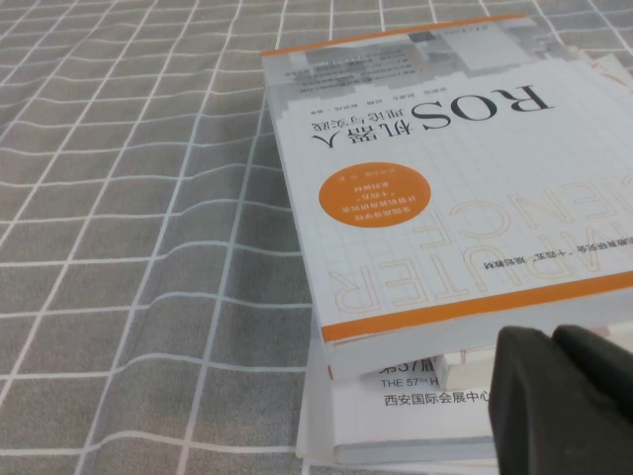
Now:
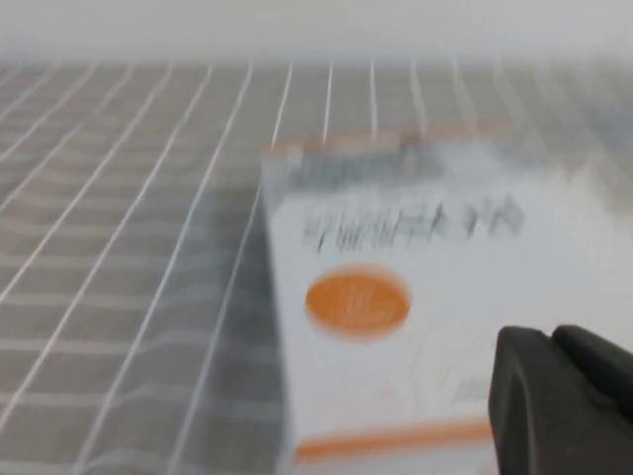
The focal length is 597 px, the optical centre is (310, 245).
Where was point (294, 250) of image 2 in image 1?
[306, 150]
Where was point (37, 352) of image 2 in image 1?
[57, 267]
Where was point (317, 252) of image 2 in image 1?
[330, 150]
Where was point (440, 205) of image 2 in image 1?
[456, 98]
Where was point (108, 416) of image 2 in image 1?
[133, 321]
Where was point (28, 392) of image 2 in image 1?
[53, 304]
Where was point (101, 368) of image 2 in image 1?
[122, 279]
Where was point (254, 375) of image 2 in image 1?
[274, 277]
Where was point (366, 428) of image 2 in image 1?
[390, 311]
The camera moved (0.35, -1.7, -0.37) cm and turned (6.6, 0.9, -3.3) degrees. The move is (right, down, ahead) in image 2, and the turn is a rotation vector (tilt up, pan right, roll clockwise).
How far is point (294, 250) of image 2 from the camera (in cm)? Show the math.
Same point in image 1: (306, 150)
Lens distortion: small
Corrected for the turn = (306, 150) rotated by (-6.6, -0.9, 3.3) degrees = (300, 219)
Disparity in y = 219 − 250 = -31 px
Pixels from centre = 219 − 245 = -26 px
Depth = (focal length × move down − pixels from centre × move ahead) ÷ disparity = (597 × (-1.7) − (-26) × (-0.37)) ÷ (-31) = (-1014.9 − 9.62) ÷ (-31) = -1024.52 ÷ (-31) = 33.0 cm
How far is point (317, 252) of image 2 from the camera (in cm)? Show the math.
Same point in image 1: (330, 150)
Lens distortion: small
Corrected for the turn = (330, 150) rotated by (-6.6, -0.9, 3.3) degrees = (324, 221)
Disparity in y = 221 − 252 = -31 px
Pixels from centre = 221 − 245 = -24 px
Depth = (focal length × move down − pixels from centre × move ahead) ÷ disparity = (597 × (-1.7) − (-24) × (-0.37)) ÷ (-31) = (-1014.9 − 8.88) ÷ (-31) = -1023.78 ÷ (-31) = 33.0 cm
